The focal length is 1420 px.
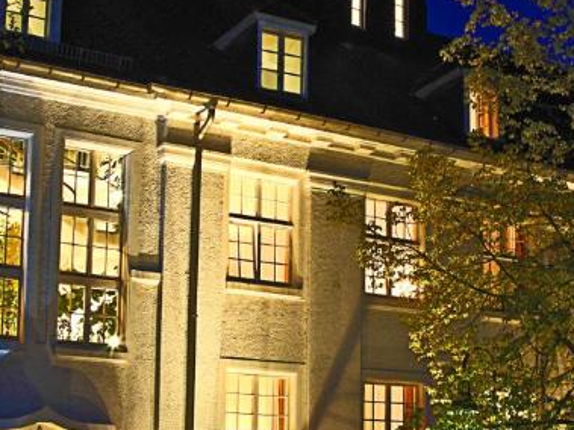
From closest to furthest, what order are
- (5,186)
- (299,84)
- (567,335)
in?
(567,335), (5,186), (299,84)

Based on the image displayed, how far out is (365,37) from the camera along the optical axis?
96.4 feet

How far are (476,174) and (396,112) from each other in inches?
347

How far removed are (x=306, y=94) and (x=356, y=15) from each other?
4.08 meters

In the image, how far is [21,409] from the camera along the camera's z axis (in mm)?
21200

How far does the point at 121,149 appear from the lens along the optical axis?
23170 millimetres

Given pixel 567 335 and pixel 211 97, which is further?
pixel 211 97

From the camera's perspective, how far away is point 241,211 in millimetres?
24580

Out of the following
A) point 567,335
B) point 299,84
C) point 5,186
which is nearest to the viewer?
point 567,335

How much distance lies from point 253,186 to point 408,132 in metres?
3.62

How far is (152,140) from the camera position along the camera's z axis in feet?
77.2

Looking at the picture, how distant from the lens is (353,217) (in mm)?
20237

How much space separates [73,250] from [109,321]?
4.20ft

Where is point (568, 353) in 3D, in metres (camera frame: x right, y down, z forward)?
(3.89, 1.91, 19.49)

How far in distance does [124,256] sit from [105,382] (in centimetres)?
206

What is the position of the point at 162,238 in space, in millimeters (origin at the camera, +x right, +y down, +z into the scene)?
(-2021, 381, 23136)

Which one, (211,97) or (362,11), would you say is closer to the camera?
(211,97)

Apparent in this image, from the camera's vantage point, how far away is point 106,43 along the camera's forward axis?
78.5 ft

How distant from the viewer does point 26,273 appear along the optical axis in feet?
72.0

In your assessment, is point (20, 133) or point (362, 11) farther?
point (362, 11)

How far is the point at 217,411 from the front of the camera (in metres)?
23.3

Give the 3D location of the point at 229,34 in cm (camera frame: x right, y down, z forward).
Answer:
(-105, -331, 2588)

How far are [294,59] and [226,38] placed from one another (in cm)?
135
